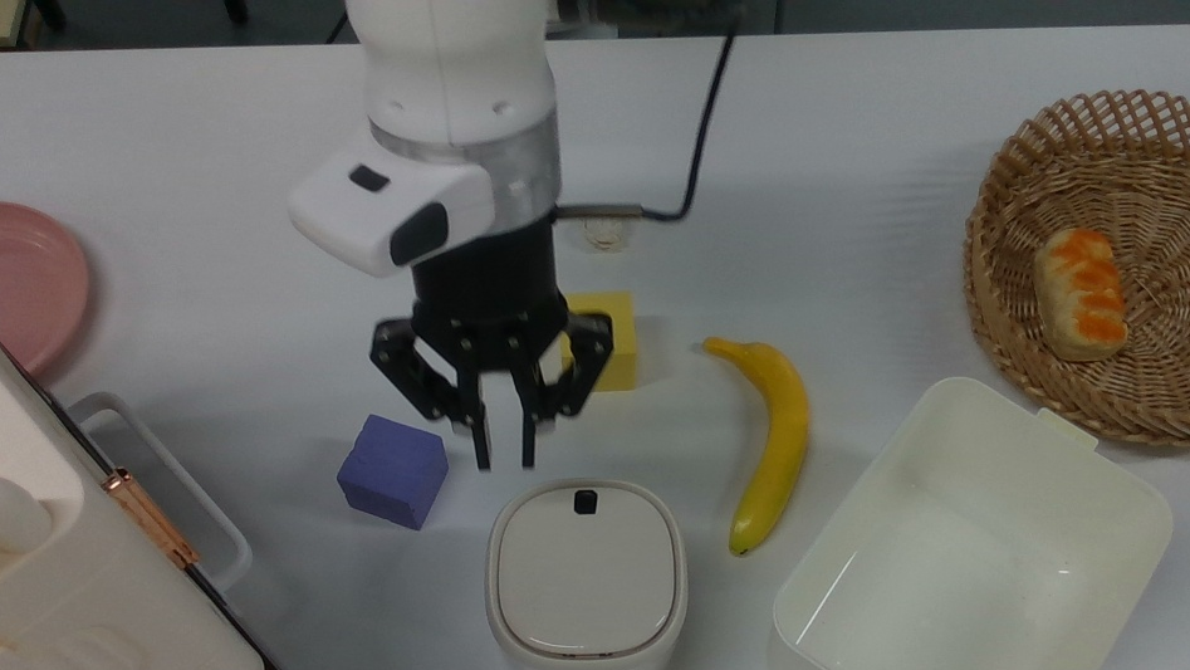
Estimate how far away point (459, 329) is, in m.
0.597
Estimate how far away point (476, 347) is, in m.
0.605
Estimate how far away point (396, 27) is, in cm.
45.4
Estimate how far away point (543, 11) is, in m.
0.476
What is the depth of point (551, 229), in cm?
56.6
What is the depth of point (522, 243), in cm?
54.1
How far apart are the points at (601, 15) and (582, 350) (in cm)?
17.1
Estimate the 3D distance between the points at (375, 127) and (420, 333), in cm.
12.6
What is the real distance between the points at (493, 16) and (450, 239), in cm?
10.0
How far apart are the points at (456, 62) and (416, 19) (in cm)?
2.3
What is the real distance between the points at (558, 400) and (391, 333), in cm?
9.9
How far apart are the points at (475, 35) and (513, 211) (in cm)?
8.5
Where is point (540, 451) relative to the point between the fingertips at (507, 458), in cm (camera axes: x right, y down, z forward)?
2.2, -0.4, -1.2
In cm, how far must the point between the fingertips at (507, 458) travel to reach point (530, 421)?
4.6
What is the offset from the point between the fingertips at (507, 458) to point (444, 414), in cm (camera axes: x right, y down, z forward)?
-3.2, -2.5, -3.5
